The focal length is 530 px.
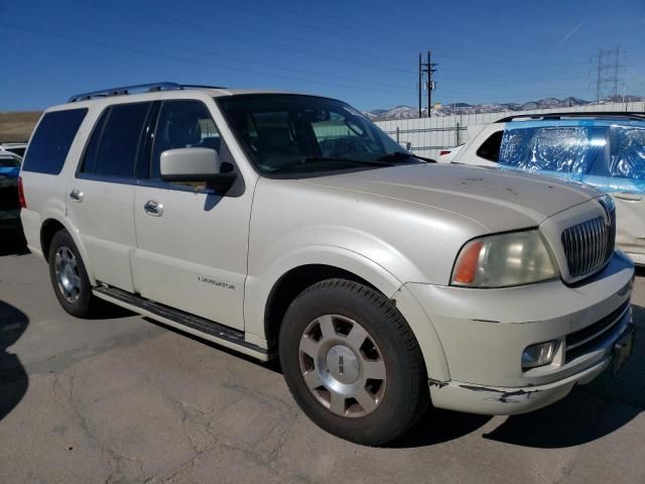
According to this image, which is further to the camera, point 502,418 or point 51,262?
point 51,262

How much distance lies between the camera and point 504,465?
8.36 ft

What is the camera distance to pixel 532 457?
8.55 ft

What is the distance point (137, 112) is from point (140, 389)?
2.01 meters

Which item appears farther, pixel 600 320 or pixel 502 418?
pixel 502 418

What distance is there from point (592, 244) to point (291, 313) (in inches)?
61.7

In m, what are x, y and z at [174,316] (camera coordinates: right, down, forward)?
(-0.99, 0.50, 3.54)

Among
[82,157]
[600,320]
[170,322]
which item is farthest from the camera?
[82,157]

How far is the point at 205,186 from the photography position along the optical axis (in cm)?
320

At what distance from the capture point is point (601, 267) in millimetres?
2729

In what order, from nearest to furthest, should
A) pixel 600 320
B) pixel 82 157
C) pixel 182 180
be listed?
pixel 600 320 → pixel 182 180 → pixel 82 157

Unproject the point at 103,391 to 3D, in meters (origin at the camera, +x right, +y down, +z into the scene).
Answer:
(-1.42, 0.97, 3.41)

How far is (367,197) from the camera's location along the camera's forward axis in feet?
8.43

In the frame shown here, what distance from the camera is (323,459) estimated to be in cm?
263

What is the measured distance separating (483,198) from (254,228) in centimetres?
123

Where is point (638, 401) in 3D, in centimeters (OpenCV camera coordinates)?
(186, 94, 309)

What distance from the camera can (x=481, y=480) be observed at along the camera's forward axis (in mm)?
2441

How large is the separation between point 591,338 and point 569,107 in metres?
20.2

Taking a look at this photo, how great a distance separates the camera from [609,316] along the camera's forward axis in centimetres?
254

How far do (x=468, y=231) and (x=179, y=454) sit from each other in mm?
1829

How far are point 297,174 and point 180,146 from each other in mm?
1039

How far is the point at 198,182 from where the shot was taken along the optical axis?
2.95m

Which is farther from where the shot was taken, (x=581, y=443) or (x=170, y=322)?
(x=170, y=322)
